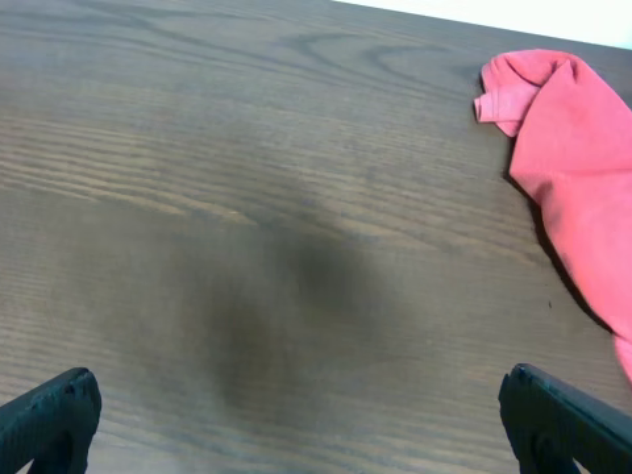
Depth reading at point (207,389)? 30.1 cm
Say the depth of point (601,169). 42.2 cm
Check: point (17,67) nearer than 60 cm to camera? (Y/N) Y
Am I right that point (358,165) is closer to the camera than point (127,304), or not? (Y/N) N
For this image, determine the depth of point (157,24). 49.2 cm
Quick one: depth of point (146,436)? 28.1 cm
